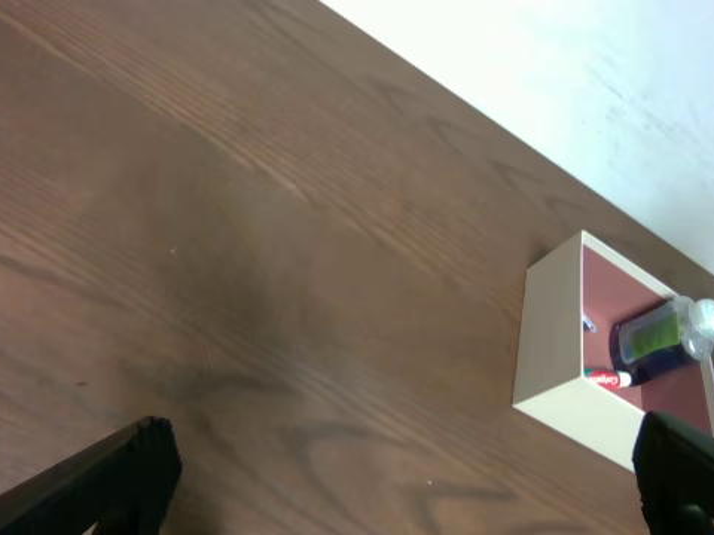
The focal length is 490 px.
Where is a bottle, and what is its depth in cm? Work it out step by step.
Position in the image: (661, 341)
Opposite edges: (672, 299), (700, 360)
Span in pixels = √((700 - 672)² + (360 - 299)²) = 67 px
Physical span ≈ 7.0 cm
Distance from the camera = focal length × physical span / span in pixels = 490 × 7.0 / 67 = 51.2 cm
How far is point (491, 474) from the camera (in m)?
0.43
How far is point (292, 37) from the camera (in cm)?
60.0
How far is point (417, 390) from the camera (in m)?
0.43
